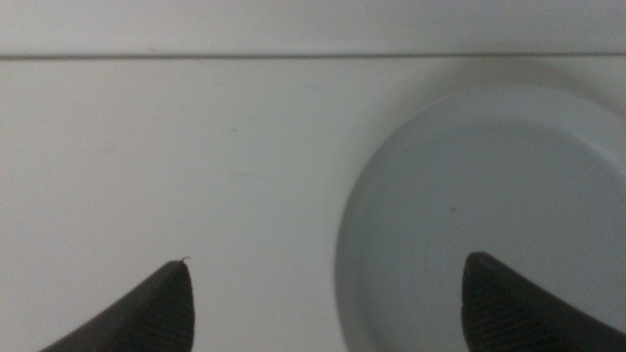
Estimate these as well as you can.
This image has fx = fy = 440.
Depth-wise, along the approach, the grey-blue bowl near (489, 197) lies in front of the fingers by 0.112 meters.
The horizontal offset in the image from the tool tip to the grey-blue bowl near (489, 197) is 0.088 meters right.
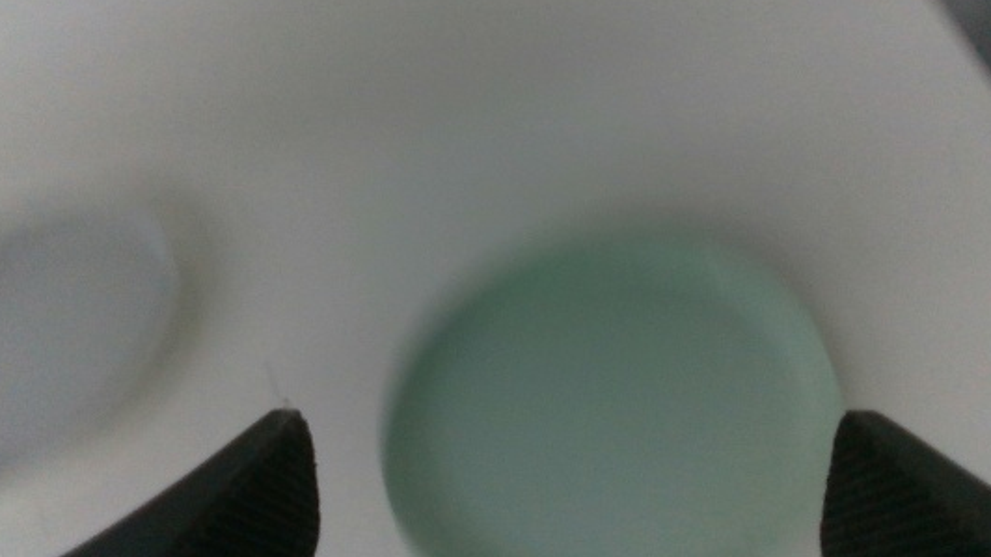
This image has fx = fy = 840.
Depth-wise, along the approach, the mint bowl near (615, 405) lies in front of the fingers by 0.216 meters.
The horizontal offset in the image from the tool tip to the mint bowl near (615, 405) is 0.034 meters right.
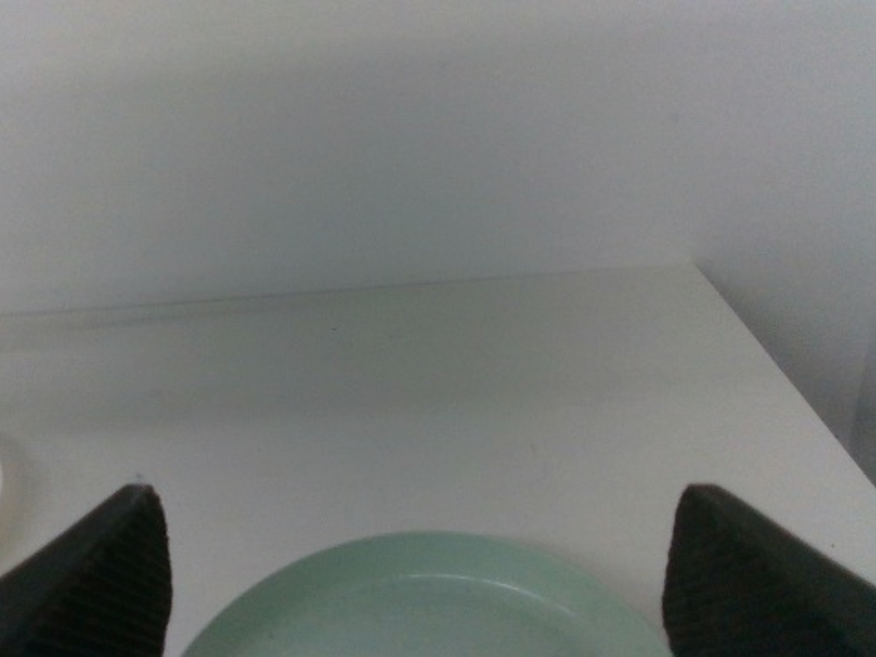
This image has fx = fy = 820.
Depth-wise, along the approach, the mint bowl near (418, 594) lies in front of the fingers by 0.191 meters.
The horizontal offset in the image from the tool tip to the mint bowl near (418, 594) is 0.014 meters right.
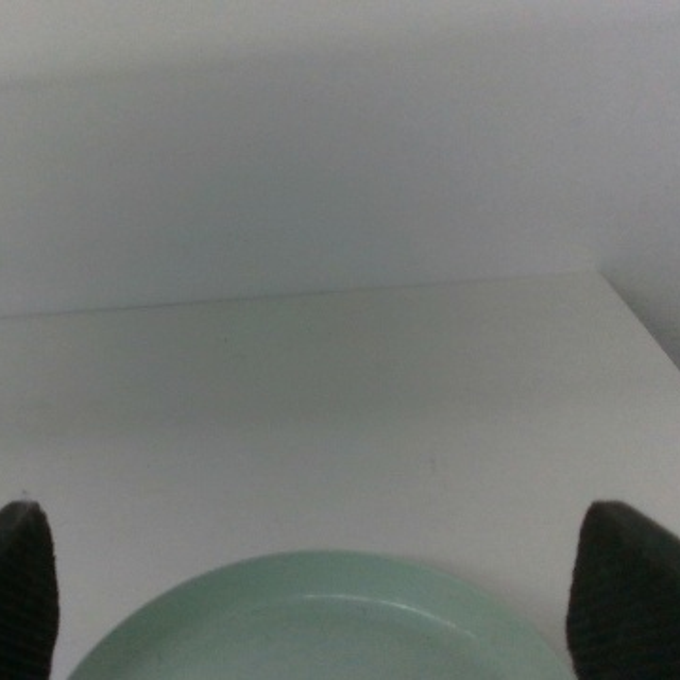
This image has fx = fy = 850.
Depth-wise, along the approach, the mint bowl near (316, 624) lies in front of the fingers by 0.185 meters.
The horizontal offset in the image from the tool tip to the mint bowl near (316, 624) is 0.014 meters right.
